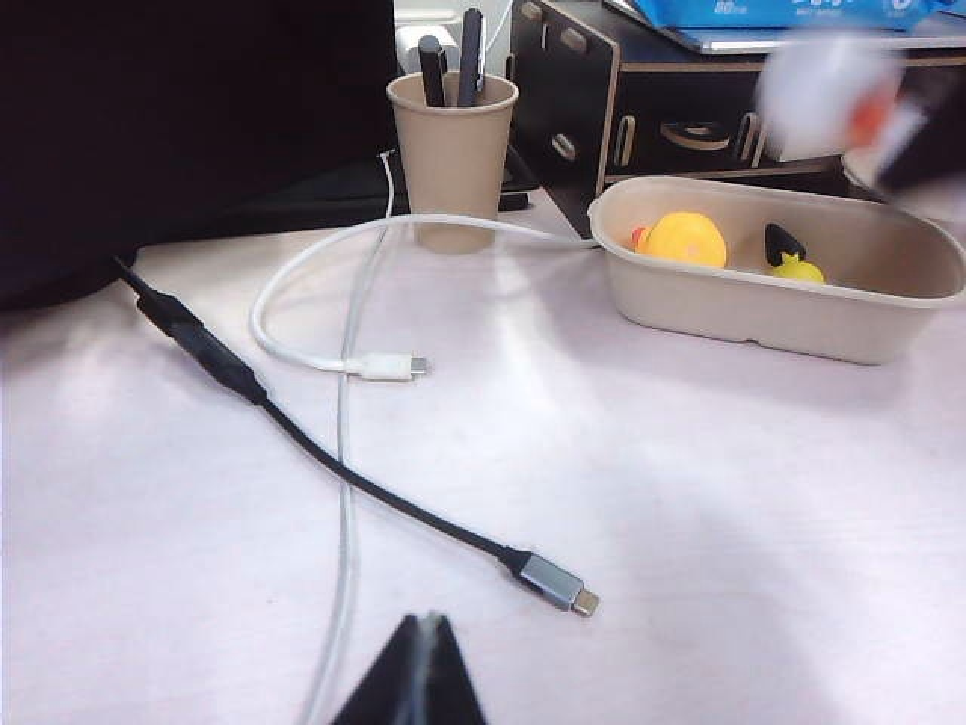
The lateral move that lines the hand up with the yellow duck is 11.1 cm to the right.
To be level with the yellow duck, the gripper must still advance 29.8 cm.
